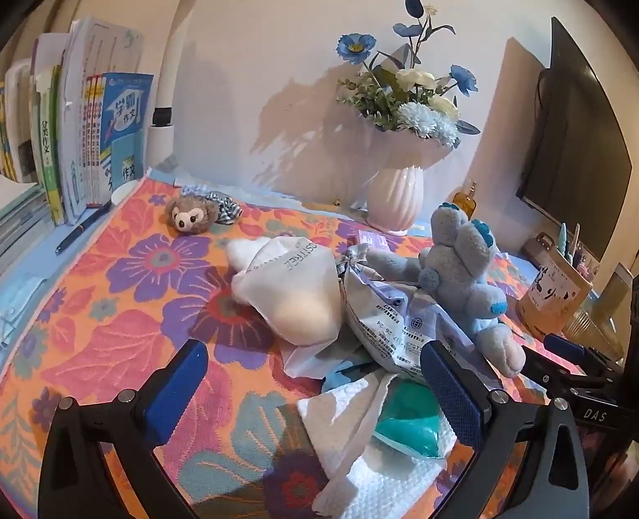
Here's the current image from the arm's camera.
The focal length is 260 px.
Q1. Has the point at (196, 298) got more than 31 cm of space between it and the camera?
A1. no

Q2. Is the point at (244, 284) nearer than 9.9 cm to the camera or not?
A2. no

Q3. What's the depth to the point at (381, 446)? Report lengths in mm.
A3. 116 mm

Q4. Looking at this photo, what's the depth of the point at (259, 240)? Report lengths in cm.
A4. 21.7 cm

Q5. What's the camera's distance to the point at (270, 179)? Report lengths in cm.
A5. 45.4 cm

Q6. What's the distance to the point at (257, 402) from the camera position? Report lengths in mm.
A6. 136 mm

